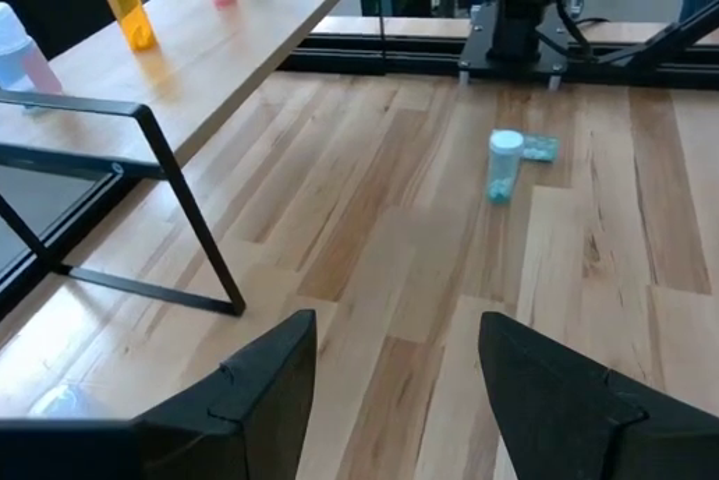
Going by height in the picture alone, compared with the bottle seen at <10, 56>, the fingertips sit lower.
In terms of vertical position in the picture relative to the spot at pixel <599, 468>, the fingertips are further up.
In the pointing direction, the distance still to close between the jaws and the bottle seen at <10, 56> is 21.3 cm.
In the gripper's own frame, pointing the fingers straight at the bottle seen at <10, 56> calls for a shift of 23.7 cm to the left and 7.7 cm up.
